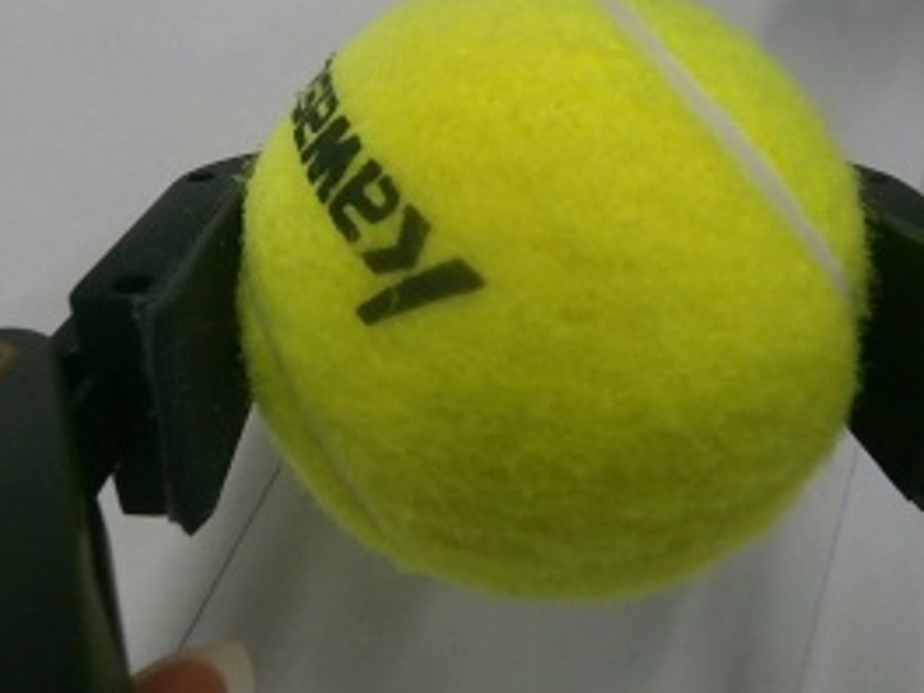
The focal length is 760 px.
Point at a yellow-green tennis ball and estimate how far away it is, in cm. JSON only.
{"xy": [554, 285], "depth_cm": 4.9}
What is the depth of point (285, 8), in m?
0.149
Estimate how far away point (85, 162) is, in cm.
13.0
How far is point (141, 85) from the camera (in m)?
0.137
